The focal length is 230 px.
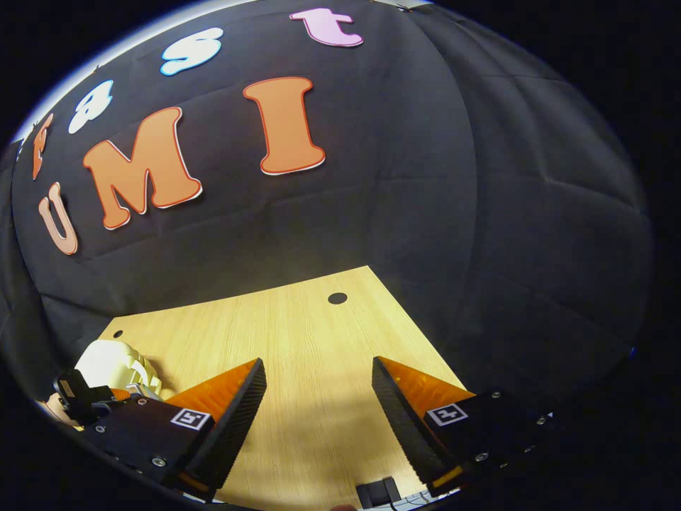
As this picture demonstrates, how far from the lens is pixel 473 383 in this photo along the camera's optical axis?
27.52 inches

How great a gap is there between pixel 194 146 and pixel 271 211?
11.36 inches

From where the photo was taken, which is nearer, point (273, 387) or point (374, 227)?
point (273, 387)

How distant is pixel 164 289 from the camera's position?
1.991 feet

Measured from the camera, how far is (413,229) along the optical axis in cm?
68.6

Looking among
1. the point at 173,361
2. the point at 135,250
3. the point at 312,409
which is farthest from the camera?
the point at 135,250

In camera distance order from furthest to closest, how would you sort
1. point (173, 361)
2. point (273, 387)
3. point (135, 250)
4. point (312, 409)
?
point (135, 250)
point (173, 361)
point (273, 387)
point (312, 409)

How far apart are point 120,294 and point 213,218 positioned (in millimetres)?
552

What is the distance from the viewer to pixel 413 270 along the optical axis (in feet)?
2.46

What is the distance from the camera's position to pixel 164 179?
428mm

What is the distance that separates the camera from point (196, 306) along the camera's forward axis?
66.9 cm

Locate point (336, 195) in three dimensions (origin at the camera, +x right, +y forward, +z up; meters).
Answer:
(-0.008, 0.611, 0.186)

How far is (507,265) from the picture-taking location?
528 millimetres

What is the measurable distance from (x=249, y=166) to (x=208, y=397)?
1.819 feet

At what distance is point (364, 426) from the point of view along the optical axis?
0.27 meters

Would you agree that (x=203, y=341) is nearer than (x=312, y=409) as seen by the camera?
No

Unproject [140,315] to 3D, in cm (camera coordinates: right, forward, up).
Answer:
(-79.5, 63.0, -27.3)

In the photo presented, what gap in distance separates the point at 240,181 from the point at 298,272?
0.37 meters

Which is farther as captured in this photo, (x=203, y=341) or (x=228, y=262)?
(x=228, y=262)

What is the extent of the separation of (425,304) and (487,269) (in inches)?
11.07

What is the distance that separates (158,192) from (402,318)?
715mm

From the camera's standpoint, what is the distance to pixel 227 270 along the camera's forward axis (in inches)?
25.41

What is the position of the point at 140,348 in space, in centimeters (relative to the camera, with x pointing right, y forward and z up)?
(-61.8, 45.7, -33.6)
